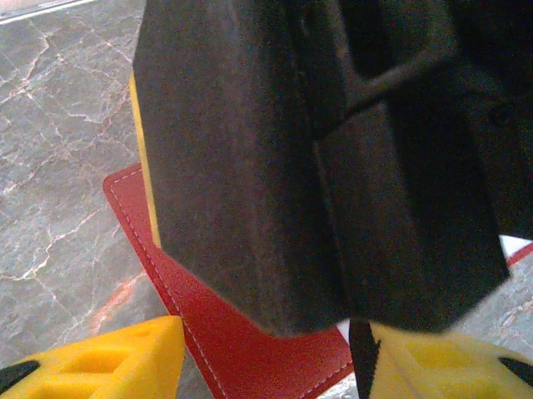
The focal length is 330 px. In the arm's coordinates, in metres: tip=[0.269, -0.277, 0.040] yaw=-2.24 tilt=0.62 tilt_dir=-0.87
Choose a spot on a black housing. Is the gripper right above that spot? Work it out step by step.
Black housing: pixel (316, 166)
Going straight down, the gripper lands at: (256, 304)
Error right in the image ≈ -0.002 m
Error up in the image ≈ 0.029 m
Image right, in the arm's axes = (cos(yaw), sin(yaw)) = (cos(-2.24), sin(-2.24)) = (-0.620, -0.784)
Image up, in the arm's axes = (-sin(yaw), cos(yaw)) = (0.784, -0.620)
Move = error right * image right + error up * image up = -0.002 * (-0.620, -0.784) + 0.029 * (0.784, -0.620) = (0.024, -0.016) m
Goal = tip + move = (0.269, -0.277) + (0.024, -0.016) = (0.293, -0.293) m
Distance to move = sqrt(0.024^2 + (-0.016)^2) = 0.029 m
Lined up (within 0.02 m)? 0.029 >= 0.02, so no
